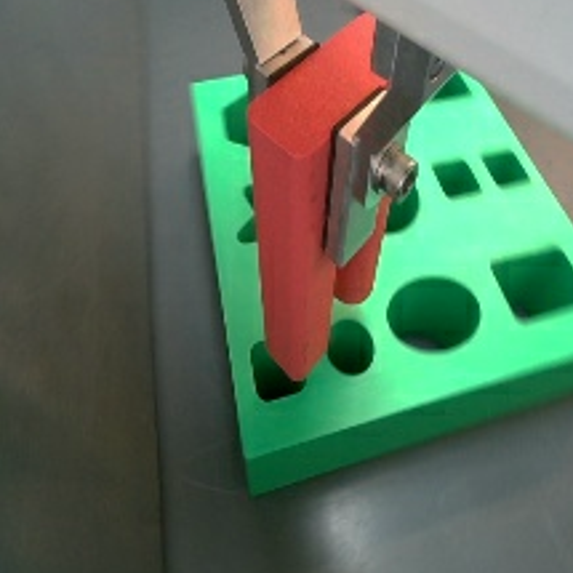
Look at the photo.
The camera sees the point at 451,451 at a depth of 25.2 cm.
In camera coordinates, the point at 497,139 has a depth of 30.7 cm.
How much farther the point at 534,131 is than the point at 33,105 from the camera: 12.1 cm.
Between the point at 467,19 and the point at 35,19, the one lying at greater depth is the point at 35,19.
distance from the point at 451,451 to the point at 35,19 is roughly 36.5 cm
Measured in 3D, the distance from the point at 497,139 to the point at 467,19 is 27.7 cm.
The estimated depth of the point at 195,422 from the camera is 25.6 cm.
